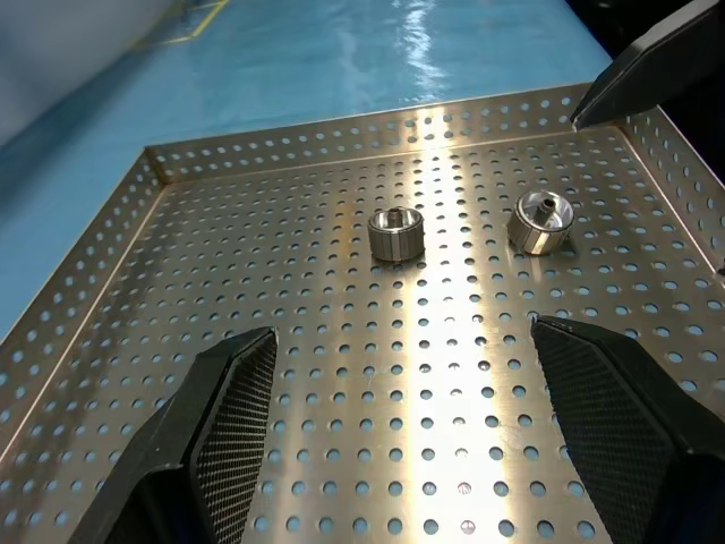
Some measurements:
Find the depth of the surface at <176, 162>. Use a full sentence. The surface at <176, 162> sits 41.4 cm from the camera.
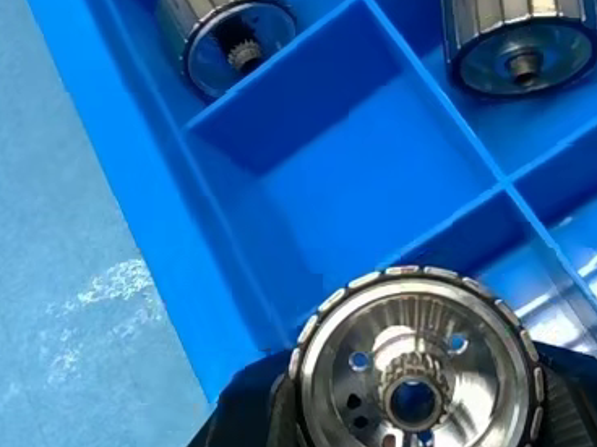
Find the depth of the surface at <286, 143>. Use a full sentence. The surface at <286, 143> sits 17.3 cm from the camera.
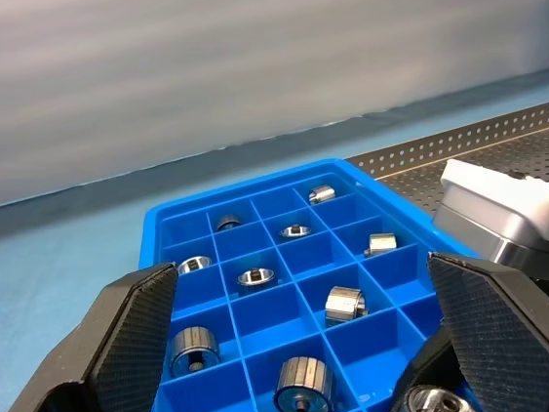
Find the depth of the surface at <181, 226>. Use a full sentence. The surface at <181, 226> sits 40.0 cm from the camera.
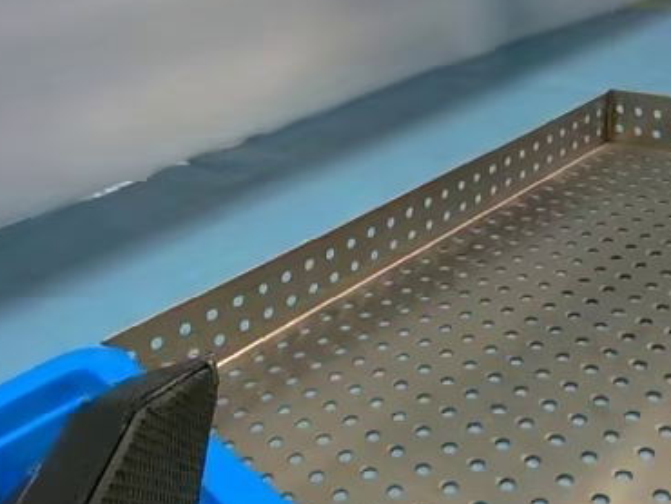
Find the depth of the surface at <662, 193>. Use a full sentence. The surface at <662, 193> sits 46.1 cm from the camera.
